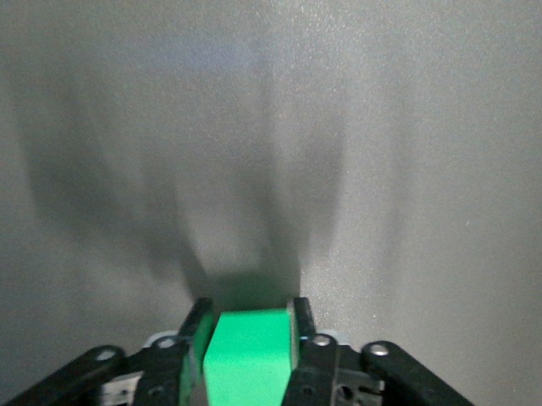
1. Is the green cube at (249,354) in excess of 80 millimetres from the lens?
yep
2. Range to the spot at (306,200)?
156 millimetres
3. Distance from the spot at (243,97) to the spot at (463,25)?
98 millimetres
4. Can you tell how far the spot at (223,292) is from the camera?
166 millimetres
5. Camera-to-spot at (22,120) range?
139 millimetres
